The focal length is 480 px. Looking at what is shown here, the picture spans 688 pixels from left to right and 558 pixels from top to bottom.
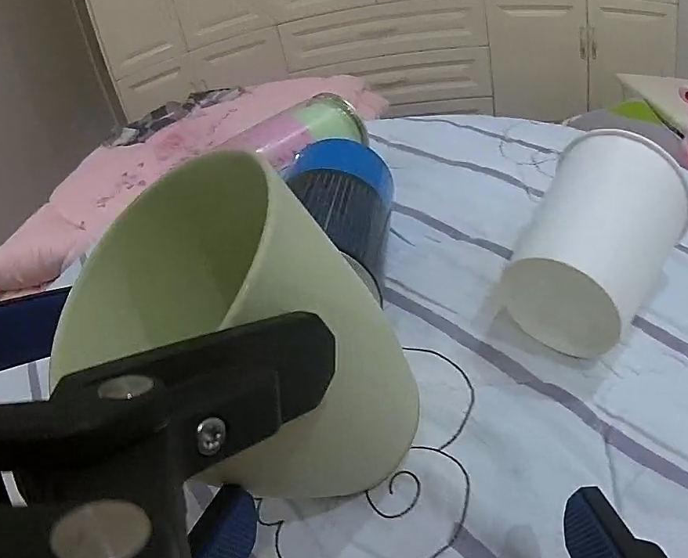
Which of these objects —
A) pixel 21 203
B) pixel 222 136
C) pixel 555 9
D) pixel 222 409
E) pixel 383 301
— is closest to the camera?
pixel 222 409

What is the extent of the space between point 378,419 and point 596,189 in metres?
0.128

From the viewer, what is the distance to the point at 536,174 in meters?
0.310

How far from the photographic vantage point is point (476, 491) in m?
0.145

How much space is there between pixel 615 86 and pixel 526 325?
1.952 meters

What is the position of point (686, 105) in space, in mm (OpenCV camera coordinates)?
(934, -554, 1068)

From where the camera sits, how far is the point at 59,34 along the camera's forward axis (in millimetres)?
2739

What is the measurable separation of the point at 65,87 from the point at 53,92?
13.5cm

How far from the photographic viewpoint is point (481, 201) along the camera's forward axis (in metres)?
0.294

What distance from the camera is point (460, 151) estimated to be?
0.361 metres

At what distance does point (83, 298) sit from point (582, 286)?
6.30 inches

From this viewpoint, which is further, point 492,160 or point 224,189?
point 492,160

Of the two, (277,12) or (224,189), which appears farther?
(277,12)

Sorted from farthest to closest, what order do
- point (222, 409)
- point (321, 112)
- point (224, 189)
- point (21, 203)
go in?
point (21, 203) → point (321, 112) → point (224, 189) → point (222, 409)

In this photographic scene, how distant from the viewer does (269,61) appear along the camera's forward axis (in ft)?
6.023

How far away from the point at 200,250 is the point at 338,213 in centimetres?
8.3

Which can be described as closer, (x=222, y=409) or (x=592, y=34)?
(x=222, y=409)

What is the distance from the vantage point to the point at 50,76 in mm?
2713

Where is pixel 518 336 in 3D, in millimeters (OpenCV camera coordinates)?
(74, 24, 196)

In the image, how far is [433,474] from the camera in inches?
6.07

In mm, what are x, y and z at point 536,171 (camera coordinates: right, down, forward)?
(130, -79, 314)

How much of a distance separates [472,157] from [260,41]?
1.746 metres

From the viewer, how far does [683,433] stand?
137mm
